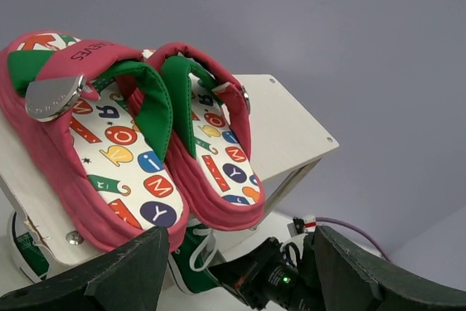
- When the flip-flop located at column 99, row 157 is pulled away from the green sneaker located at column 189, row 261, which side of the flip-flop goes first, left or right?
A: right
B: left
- B: left
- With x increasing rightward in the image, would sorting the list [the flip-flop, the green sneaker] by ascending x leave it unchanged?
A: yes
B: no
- A: yes
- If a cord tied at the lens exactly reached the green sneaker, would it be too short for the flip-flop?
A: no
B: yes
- A: no
